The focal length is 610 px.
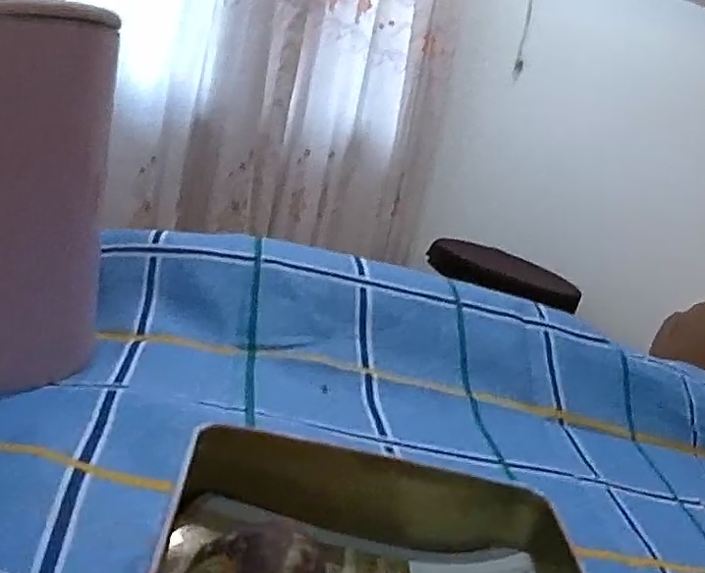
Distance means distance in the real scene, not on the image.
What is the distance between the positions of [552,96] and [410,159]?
2.361 ft

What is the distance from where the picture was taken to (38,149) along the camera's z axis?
268 mm

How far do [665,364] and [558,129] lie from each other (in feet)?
7.286

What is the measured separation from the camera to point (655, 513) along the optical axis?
13.38 inches

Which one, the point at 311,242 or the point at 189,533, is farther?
the point at 311,242

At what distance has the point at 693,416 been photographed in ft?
1.532

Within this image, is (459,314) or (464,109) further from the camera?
(464,109)

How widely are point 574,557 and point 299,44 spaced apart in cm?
154.3

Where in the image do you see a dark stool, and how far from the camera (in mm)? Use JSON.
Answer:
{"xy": [507, 273], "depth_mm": 2141}

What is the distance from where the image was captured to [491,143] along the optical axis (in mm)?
2586

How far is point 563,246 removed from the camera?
2533 mm

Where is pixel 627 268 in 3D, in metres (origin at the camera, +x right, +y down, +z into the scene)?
(1.191, -0.148, 2.428)

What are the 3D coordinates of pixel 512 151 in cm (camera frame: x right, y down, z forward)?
(70.7, -62.0, 255.9)

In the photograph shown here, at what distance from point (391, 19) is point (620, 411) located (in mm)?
1904

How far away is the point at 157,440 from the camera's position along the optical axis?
0.887ft

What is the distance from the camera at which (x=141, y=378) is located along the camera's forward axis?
0.328 m

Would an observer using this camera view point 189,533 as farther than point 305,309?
No

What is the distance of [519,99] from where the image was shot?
2512 millimetres
